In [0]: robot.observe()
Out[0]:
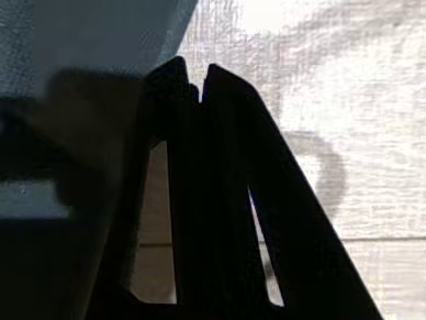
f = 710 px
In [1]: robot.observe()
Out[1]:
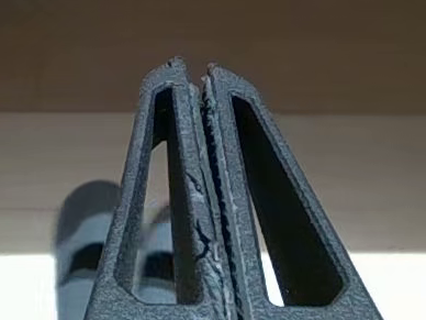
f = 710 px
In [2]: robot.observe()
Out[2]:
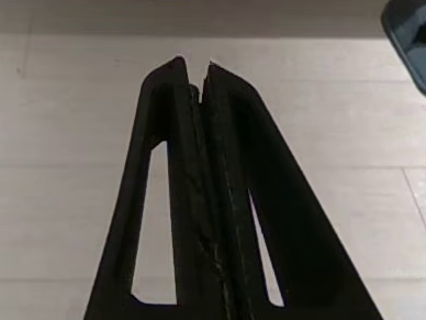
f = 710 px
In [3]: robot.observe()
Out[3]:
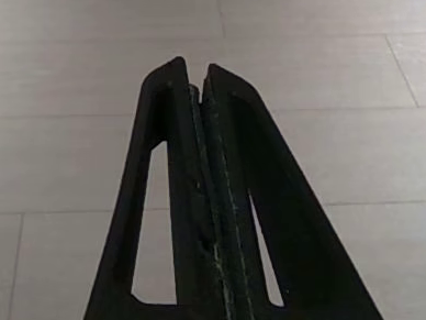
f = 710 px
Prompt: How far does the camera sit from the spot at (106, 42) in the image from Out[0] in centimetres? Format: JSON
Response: {"estimate_cm": 21.8}

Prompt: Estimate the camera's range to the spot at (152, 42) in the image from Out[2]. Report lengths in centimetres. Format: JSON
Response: {"estimate_cm": 123.1}

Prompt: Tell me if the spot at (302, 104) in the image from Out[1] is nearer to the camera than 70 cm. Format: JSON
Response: {"estimate": false}

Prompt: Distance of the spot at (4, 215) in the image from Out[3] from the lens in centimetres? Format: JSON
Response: {"estimate_cm": 95.2}

